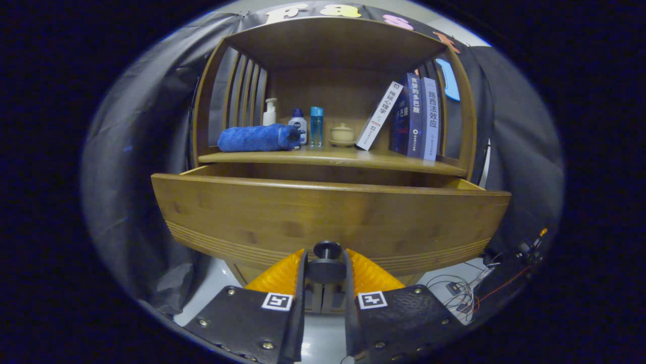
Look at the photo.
<question>Does the camera see the bench near [282, 157] at a greater distance than the cup near [342, 134]? Return JSON.</question>
<answer>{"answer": false}</answer>
<question>How far back from the lens is point [382, 257], in cm? Return JSON.</question>
<answer>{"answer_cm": 15.6}</answer>
<question>which one closer to camera, point [295, 116] or point [438, 159]? Return JSON.</question>
<answer>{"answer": "point [438, 159]"}</answer>
<question>From the viewpoint of this shot, is point [358, 236] under 30 cm away? Return JSON.</question>
<answer>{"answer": true}</answer>
<question>How far away from the viewer does point [419, 158] sit, in cm? Return JSON.</question>
<answer>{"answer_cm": 33.4}</answer>
<question>Please tell me the depth of point [348, 89] as seen from the camera. In cm, please. Return JSON.</question>
<answer>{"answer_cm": 49.8}</answer>
